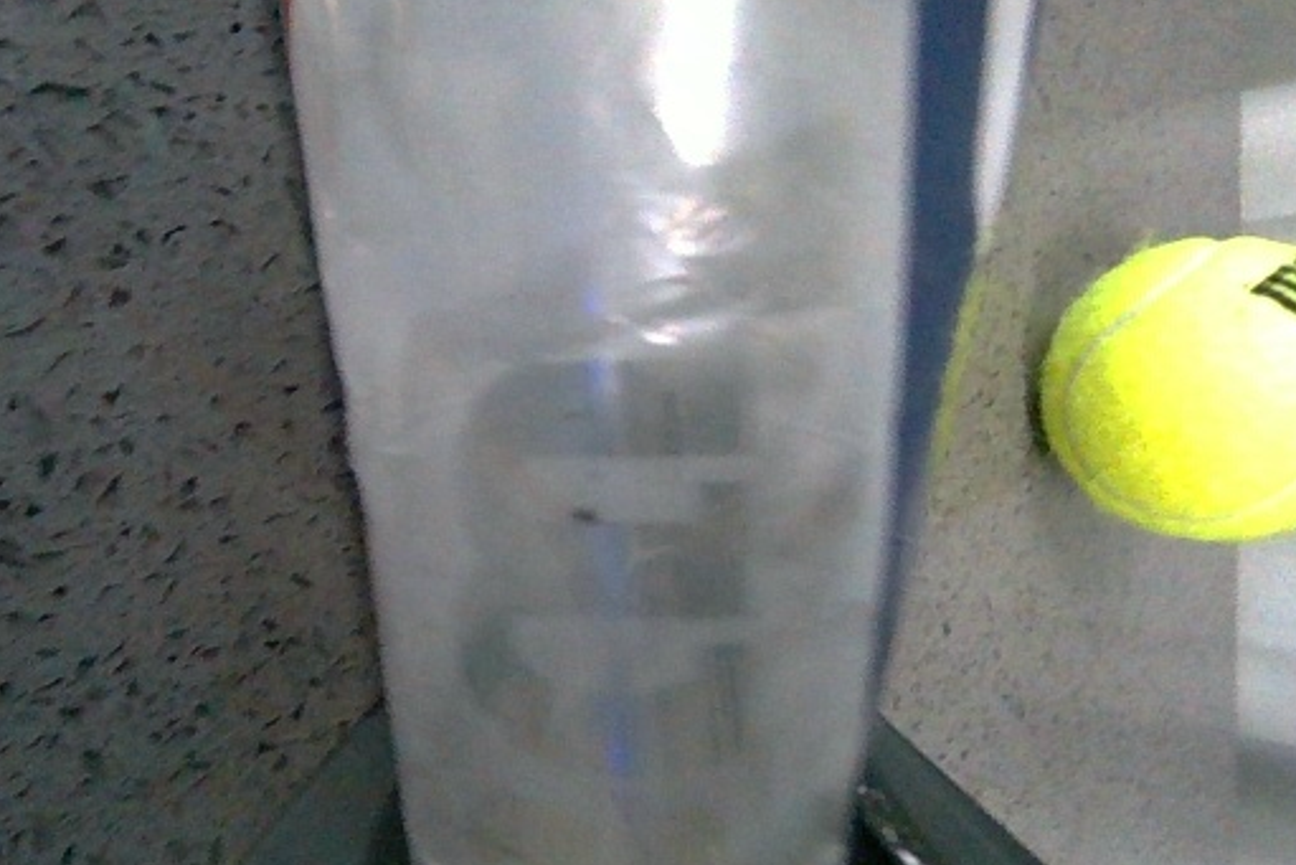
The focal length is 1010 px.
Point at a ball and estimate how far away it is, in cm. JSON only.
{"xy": [1180, 389], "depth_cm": 19.3}
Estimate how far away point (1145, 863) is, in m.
0.304
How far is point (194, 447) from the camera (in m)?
0.102
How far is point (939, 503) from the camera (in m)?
0.209
